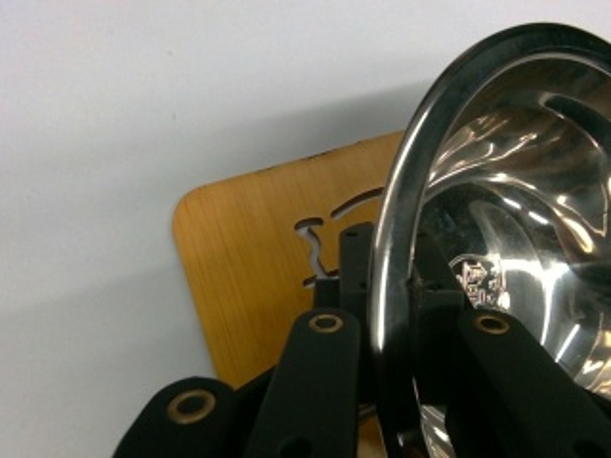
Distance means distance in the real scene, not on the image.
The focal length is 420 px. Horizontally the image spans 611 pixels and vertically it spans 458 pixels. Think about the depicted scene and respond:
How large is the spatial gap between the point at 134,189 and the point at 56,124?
0.035m

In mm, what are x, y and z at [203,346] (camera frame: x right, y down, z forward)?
(-33, 38, 139)

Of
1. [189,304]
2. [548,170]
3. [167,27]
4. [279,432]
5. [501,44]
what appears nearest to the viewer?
[279,432]

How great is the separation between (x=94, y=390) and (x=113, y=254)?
0.139 feet

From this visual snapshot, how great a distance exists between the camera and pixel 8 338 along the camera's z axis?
13.6 centimetres

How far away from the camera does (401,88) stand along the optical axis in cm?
16.5

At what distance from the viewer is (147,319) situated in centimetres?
14.0

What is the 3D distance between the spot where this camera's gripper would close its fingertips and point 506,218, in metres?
0.040

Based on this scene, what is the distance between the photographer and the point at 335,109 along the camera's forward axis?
16.1 centimetres

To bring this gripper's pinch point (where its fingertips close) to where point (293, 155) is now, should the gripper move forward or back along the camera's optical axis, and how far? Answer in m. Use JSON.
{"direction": "forward", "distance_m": 0.043}

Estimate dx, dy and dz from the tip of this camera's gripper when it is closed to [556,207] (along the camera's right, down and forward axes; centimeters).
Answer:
(5.4, -1.4, 0.4)

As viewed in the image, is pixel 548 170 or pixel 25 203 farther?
pixel 25 203

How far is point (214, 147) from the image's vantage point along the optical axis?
0.154 m

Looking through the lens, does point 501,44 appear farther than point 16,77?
No

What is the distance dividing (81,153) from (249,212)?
0.061 metres

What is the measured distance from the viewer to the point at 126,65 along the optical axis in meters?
0.158

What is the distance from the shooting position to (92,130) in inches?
5.97

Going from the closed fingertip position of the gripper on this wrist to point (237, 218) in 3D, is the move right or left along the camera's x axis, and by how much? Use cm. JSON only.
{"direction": "left", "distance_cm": 4.4}

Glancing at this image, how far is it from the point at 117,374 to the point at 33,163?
7.6cm

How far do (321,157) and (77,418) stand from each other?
11.5 centimetres

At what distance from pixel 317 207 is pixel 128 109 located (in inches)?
2.99

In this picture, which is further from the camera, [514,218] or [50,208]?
[50,208]

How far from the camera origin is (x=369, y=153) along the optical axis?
6.07 inches

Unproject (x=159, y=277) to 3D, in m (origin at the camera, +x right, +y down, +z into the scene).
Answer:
(-0.048, 0.016, 0.143)

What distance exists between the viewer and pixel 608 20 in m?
0.182

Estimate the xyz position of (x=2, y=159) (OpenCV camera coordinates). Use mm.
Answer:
(-100, -23, 147)

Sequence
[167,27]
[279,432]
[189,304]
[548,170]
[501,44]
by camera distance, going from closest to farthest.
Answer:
1. [279,432]
2. [501,44]
3. [548,170]
4. [189,304]
5. [167,27]
